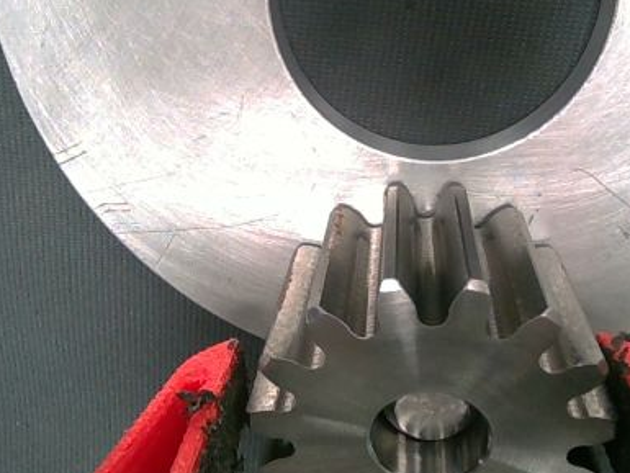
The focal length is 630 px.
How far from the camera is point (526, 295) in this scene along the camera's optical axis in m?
0.078

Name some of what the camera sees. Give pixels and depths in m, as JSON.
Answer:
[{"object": "larger gear", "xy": [432, 432], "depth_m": 0.090}, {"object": "silver disc", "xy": [130, 131], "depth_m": 0.103}]

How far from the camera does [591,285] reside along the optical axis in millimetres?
106

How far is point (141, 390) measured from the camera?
140 millimetres

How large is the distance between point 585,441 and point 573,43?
5.7cm

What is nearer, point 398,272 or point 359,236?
point 398,272

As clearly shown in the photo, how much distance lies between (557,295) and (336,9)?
0.175ft

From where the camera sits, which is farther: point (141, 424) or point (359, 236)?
point (359, 236)

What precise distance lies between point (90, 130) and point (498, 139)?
66 millimetres

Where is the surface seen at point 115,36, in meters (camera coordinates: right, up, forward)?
(-0.030, 0.030, 0.095)

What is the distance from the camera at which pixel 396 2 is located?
0.092 meters

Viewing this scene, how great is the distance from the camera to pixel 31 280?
12.9 cm

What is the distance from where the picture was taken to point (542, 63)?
0.093 meters

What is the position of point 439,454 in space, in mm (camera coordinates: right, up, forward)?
(17, -30, 89)

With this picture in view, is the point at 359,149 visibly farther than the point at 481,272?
Yes

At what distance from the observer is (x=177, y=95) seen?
0.099m

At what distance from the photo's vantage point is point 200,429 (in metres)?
0.077
